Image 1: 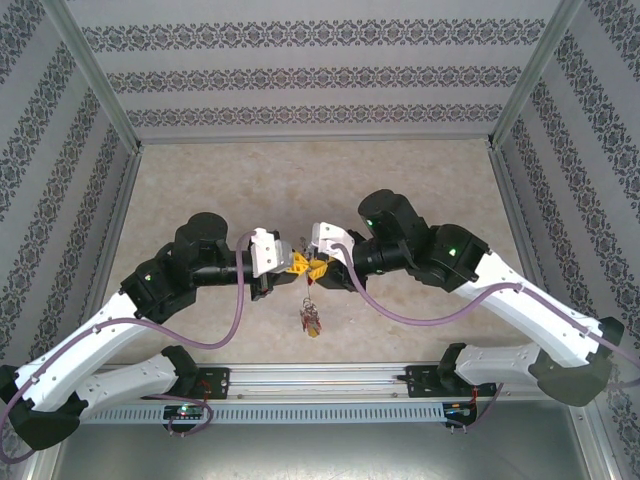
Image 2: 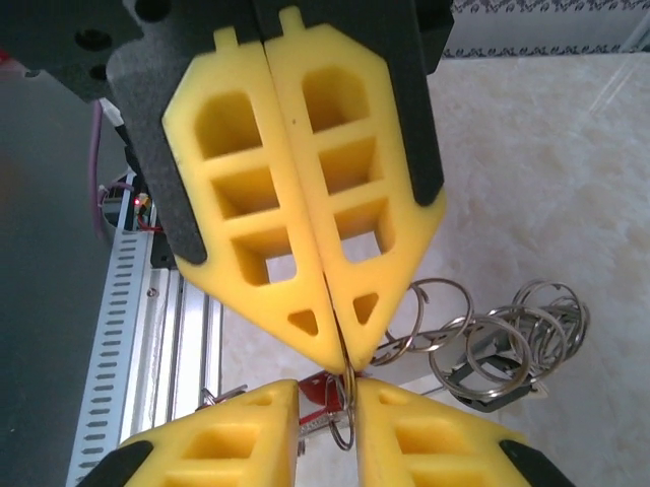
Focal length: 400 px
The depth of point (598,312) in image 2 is 43.6 cm.
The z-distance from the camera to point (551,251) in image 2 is 47.3 cm.
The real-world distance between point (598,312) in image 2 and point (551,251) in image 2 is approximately 8.4 cm.
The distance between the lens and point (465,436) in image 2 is 6.5 cm.
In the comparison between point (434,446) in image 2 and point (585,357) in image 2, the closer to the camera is point (434,446) in image 2.
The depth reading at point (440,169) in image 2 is 7.1 cm.
